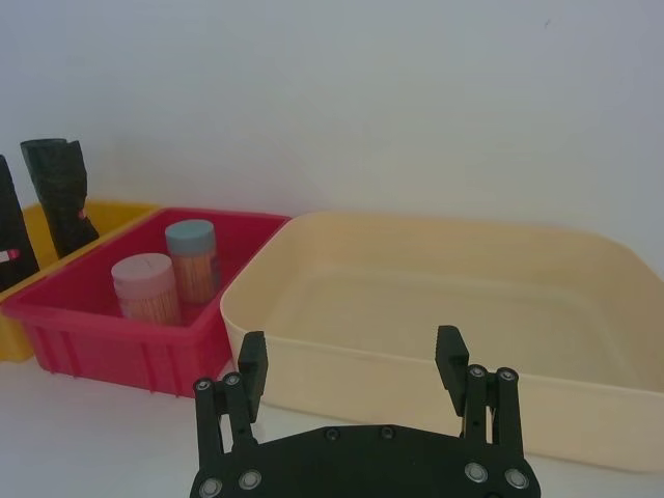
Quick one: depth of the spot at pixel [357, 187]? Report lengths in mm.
It's 502 millimetres away.
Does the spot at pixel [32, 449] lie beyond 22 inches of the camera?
no
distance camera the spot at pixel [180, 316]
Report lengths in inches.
Roughly 14.7 inches from the viewpoint.
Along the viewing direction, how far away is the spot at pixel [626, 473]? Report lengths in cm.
27.1 centimetres or so.
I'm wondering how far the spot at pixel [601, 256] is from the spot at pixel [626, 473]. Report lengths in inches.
roughly 8.8 inches
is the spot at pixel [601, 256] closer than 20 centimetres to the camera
no
